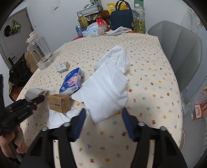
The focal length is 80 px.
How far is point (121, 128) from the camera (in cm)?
11.8
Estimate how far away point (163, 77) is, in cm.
16.1
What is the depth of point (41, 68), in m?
0.334
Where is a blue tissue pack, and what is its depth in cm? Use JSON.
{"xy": [71, 81], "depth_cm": 16.7}
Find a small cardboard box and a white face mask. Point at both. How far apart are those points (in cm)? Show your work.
Small cardboard box: at (59, 103), depth ~ 13.4 cm
White face mask: at (104, 93), depth ~ 15.0 cm
Difference in the image plane ~ 8.9 cm
Depth difference = 15.0 - 13.4 = 1.6 cm
Total distance = sqrt(difference in the image plane**2 + depth difference**2) = sqrt(8.9**2 + 1.6**2) = 9.0 cm
